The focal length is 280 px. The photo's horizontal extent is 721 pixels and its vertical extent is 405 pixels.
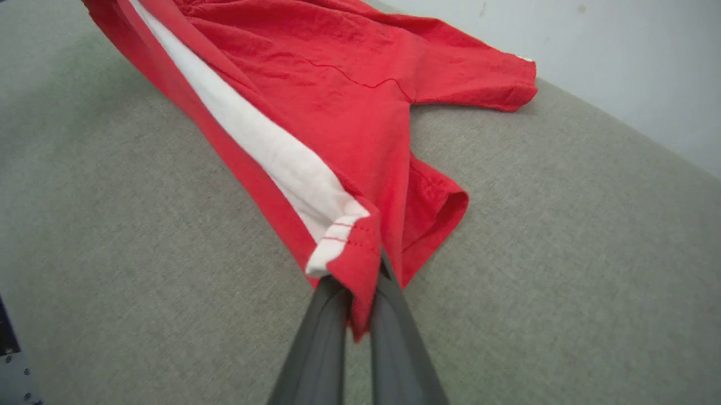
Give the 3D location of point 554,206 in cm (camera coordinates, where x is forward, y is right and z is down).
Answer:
(19.7, 14.1, 0.4)

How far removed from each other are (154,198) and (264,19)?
0.194m

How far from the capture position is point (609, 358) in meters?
0.144

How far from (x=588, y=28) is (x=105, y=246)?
1.799 ft

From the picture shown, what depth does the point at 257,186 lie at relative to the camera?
0.177m

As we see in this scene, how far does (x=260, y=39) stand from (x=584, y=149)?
0.999ft

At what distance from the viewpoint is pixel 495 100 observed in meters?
0.248

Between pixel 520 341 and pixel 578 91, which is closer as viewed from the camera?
pixel 520 341

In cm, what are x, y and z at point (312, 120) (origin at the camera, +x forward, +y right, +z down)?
(21.1, -3.5, -6.1)

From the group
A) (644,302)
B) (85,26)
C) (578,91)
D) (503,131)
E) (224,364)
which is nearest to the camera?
(224,364)

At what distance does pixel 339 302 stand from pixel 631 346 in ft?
0.605

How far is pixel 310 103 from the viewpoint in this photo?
221mm

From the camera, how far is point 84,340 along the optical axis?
144 millimetres

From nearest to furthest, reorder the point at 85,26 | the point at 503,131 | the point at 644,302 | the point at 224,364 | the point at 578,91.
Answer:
the point at 224,364
the point at 644,302
the point at 503,131
the point at 85,26
the point at 578,91

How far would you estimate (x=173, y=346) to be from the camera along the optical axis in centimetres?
14.1

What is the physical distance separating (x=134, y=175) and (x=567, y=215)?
30.2 centimetres

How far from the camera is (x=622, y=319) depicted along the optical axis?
0.156 metres

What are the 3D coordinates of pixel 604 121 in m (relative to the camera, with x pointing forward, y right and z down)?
(0.275, 0.252, -0.082)

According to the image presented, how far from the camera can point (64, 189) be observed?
0.183 metres

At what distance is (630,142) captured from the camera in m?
0.262

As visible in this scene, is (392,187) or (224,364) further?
(392,187)

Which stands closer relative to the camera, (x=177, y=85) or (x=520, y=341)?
(x=520, y=341)

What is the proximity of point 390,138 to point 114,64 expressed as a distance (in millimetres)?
256
